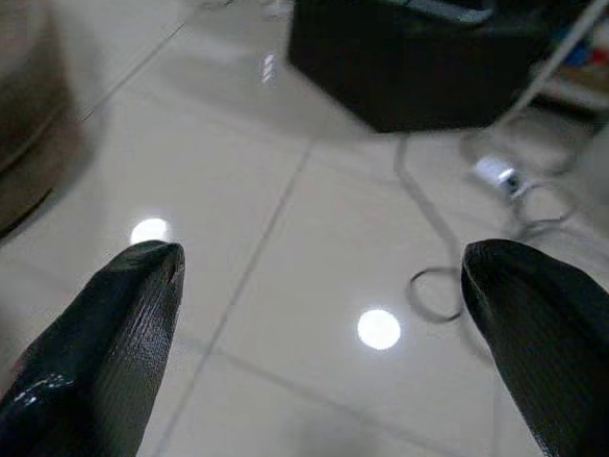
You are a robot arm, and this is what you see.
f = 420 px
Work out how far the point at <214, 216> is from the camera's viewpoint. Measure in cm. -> Around 96.4 cm.
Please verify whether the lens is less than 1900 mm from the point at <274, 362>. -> Yes.
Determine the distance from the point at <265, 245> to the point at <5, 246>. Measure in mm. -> Around 545 mm.
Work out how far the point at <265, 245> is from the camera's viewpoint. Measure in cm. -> Around 94.2 cm.
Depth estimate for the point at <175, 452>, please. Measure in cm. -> Around 71.5 cm.
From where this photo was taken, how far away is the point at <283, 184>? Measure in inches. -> Around 40.8 in.
